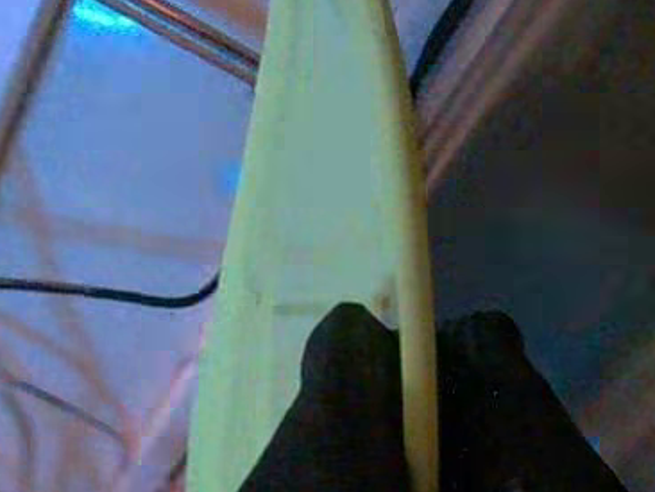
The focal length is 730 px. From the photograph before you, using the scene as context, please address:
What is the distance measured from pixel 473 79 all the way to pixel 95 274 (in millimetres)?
265

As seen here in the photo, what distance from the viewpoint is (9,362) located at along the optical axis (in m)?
0.487

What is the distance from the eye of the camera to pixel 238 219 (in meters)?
0.219

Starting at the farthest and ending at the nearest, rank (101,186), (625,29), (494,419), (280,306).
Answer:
(101,186) > (625,29) > (280,306) > (494,419)

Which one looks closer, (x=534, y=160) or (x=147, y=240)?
(x=534, y=160)

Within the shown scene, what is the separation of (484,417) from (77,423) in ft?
1.628

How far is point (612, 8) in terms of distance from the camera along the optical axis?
30.5 centimetres

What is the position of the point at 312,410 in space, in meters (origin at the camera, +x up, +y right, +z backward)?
(-0.016, -0.002, -0.071)

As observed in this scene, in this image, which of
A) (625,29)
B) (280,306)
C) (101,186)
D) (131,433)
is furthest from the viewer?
(131,433)

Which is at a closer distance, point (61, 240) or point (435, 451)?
point (435, 451)

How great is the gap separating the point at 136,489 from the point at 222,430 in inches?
14.43

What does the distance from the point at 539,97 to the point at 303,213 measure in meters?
0.184

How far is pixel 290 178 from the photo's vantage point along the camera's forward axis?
192 mm

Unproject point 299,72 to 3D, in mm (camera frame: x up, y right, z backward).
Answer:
(44, -7, -187)

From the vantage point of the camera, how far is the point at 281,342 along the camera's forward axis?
0.189 meters

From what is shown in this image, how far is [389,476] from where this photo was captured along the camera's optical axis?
65 mm

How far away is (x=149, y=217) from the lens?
446 mm

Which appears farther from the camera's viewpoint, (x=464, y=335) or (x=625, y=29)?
(x=625, y=29)

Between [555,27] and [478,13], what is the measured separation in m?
0.076

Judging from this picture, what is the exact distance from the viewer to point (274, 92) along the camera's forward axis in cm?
20.1

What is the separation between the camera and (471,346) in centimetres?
7.9

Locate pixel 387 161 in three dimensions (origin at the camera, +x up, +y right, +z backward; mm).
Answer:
(9, 6, -79)

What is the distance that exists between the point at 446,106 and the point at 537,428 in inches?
12.23
